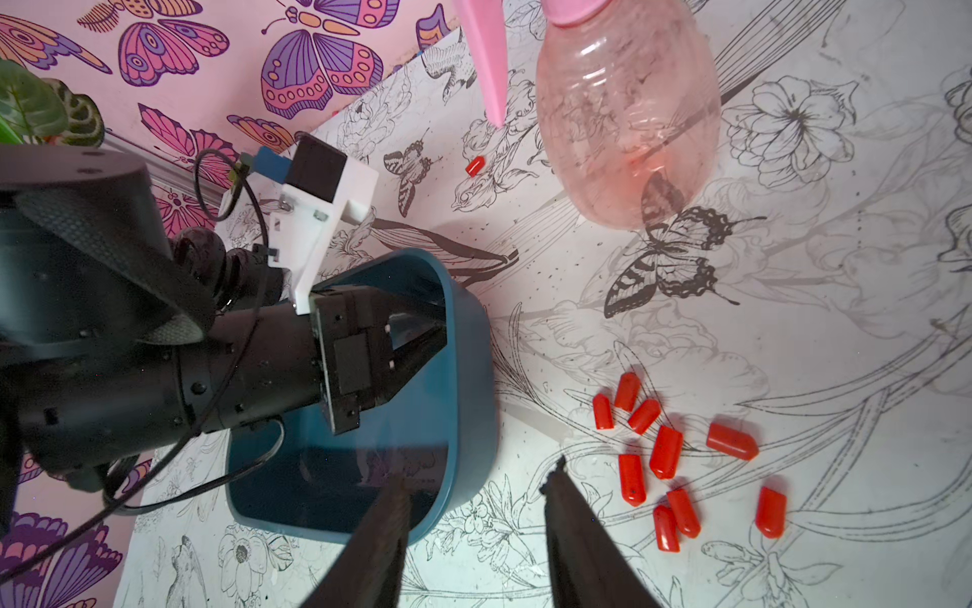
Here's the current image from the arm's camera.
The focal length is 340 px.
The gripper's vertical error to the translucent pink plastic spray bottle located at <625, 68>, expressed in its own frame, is 103 millimeters up.
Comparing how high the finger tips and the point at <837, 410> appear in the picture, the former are lower.
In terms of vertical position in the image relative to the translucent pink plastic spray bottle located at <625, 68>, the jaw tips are further down.
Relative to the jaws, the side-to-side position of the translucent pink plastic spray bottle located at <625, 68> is 57 millimeters to the right.
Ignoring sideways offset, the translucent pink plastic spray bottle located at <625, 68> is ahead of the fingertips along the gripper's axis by 96 millimeters.
